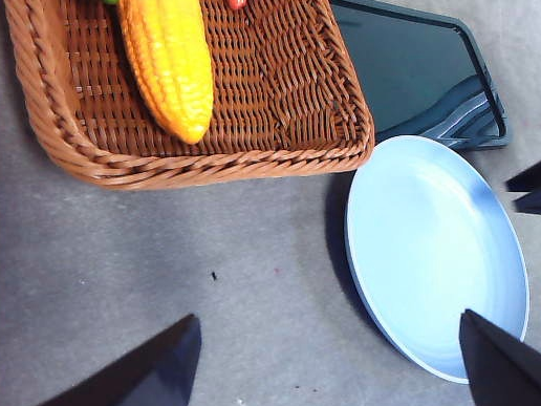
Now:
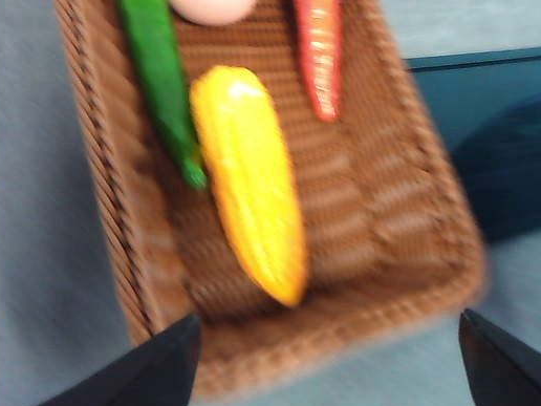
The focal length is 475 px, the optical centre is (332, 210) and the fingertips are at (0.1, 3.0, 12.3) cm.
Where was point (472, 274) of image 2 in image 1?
[366, 145]
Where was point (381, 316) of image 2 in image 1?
[287, 161]
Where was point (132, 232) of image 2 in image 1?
[39, 19]
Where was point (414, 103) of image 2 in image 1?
out of view
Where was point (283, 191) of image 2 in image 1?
[198, 35]
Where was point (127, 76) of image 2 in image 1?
out of view
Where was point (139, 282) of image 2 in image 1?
[44, 64]
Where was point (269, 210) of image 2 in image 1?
[183, 46]
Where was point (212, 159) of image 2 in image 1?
out of view
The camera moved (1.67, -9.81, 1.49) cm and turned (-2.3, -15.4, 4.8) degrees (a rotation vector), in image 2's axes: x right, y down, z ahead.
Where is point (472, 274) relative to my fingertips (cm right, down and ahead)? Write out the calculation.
Same point in image 1: (366, 145)
Lens distortion: small
With the camera's turn undone = (366, 145) rotated by (2.3, 15.4, -4.8) degrees = (494, 113)
Shift in y = 113 - 274 = -161 px
Pixels from centre = 113 - 210 = -97 px
Depth = (focal length * move down - pixels from centre * move ahead) / shift = (475 * (-9.81) - (-97) * 1.49) / (-161) = (-4659.75 - (-144.53)) / (-161) = -4515.22 / (-161) = 28.0 cm
Right of the camera = (x - centre x) * depth / focal length = (472 - 332) * 28.0 / 475 = 8.3 cm
Down from the camera = (y - centre y) * depth / focal length = (274 - 210) * 28.0 / 475 = 3.8 cm
From the fingertips = (right, down, depth) - fingertips = (8.3, 3.8, 28.0) - (0.1, 3.0, 12.3) = (8.2, 0.8, 15.7) cm
If I closed now, would that point be between the fingertips? no
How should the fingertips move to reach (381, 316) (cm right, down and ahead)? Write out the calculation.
Same point in image 1: (287, 161)
Lens distortion: small
With the camera's turn undone = (287, 161) rotated by (2.3, 15.4, -4.8) degrees = (411, 140)
Shift in y = 140 - 316 = -176 px
Pixels from centre = 140 - 210 = -70 px
Depth = (focal length * move down - pixels from centre * move ahead) / shift = (475 * (-9.81) - (-70) * 1.49) / (-176) = (-4659.75 - (-104.3)) / (-176) = -4555.45 / (-176) = 25.9 cm
Right of the camera = (x - centre x) * depth / focal length = (381 - 332) * 25.9 / 475 = 2.7 cm
Down from the camera = (y - centre y) * depth / focal length = (316 - 210) * 25.9 / 475 = 5.8 cm
From the fingertips = (right, down, depth) - fingertips = (2.7, 5.8, 25.9) - (0.1, 3.0, 12.3) = (2.6, 2.8, 13.6) cm
If I closed now, would that point be between the fingertips? no
